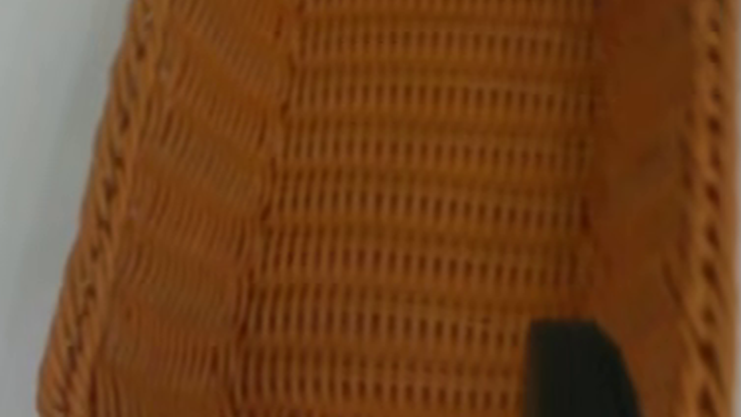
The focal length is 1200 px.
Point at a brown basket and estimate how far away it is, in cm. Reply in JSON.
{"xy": [421, 128], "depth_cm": 47.4}
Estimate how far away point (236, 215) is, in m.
0.456
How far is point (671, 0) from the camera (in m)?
0.421
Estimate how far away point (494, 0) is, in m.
0.498
